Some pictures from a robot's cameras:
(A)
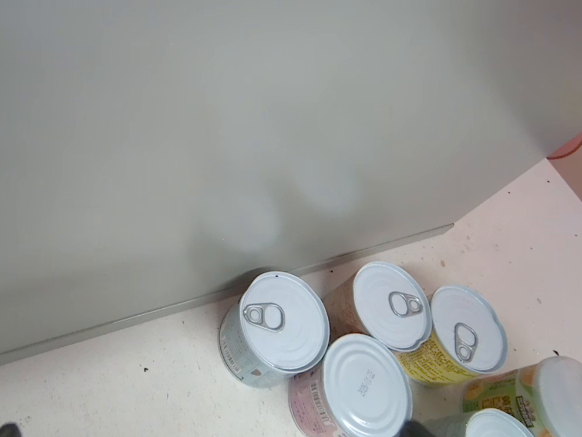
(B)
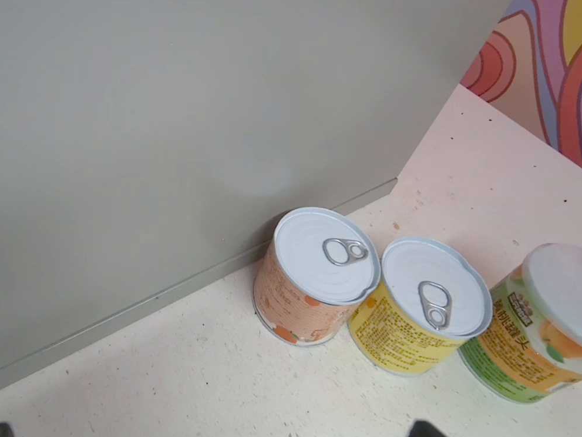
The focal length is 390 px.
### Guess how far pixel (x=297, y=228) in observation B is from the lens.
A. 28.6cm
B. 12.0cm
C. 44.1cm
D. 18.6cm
A. 28.6cm

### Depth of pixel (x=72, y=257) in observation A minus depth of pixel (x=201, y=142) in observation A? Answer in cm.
2.8cm

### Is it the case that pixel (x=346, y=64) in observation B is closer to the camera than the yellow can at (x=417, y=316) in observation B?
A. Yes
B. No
A. Yes

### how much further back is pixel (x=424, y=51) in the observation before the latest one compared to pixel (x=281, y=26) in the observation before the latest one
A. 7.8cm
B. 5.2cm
B. 5.2cm

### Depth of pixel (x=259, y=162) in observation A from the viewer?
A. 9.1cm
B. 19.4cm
B. 19.4cm

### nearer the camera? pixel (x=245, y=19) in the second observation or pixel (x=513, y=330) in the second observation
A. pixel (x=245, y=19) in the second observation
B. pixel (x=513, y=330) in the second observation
A. pixel (x=245, y=19) in the second observation

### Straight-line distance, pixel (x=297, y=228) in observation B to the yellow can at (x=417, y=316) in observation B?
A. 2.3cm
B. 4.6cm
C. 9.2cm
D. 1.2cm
C. 9.2cm

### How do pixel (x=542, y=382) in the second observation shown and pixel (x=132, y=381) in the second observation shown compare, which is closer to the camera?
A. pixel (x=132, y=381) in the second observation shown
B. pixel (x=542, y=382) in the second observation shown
A. pixel (x=132, y=381) in the second observation shown

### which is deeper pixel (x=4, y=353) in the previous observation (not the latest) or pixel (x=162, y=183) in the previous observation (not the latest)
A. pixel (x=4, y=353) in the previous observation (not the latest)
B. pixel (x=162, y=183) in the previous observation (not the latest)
A. pixel (x=4, y=353) in the previous observation (not the latest)

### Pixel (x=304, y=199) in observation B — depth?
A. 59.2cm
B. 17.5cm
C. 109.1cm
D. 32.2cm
D. 32.2cm

